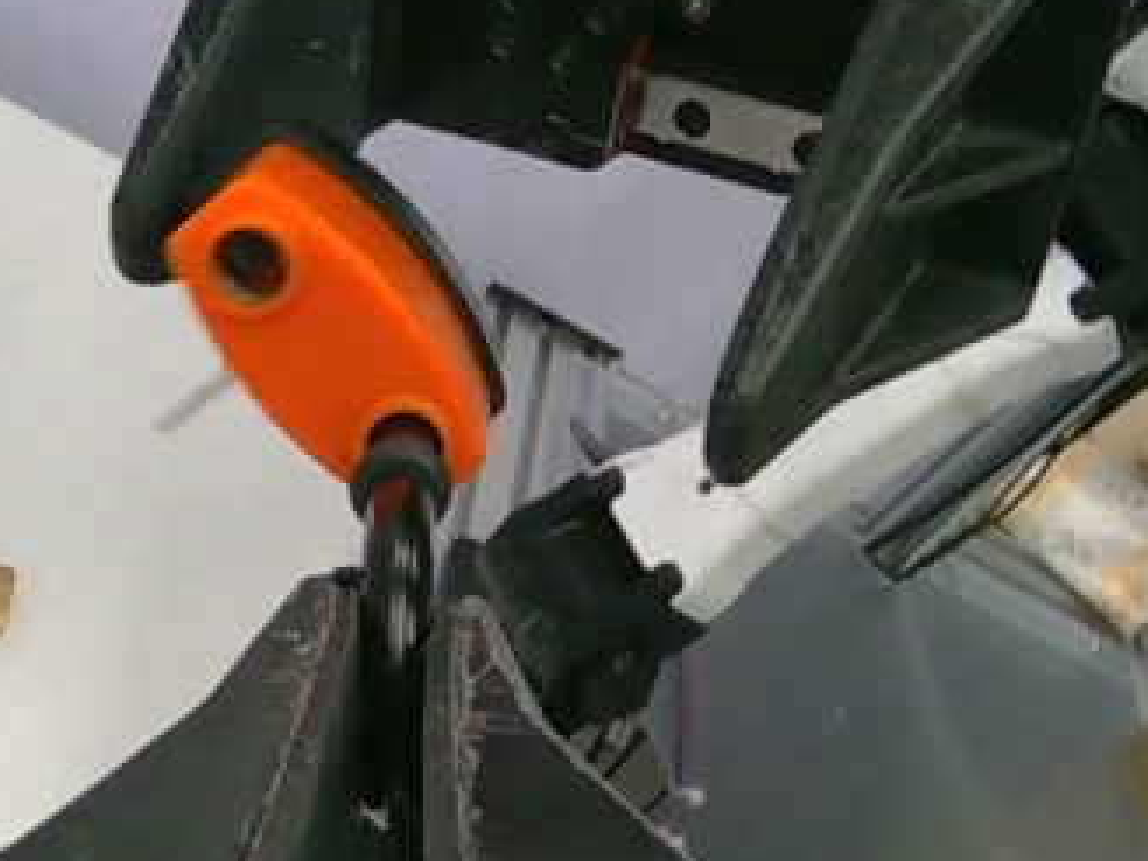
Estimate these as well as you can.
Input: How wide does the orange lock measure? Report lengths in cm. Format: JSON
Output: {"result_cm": 2.5}
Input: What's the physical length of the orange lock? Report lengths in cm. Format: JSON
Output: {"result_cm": 4.1}
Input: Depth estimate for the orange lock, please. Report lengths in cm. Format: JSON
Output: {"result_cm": 16.4}
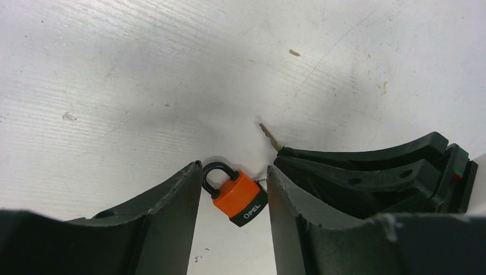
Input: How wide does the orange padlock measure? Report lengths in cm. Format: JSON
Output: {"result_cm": 4.2}
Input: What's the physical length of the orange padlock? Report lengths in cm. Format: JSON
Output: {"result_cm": 7.0}
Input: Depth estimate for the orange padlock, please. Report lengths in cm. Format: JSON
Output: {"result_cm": 23.9}
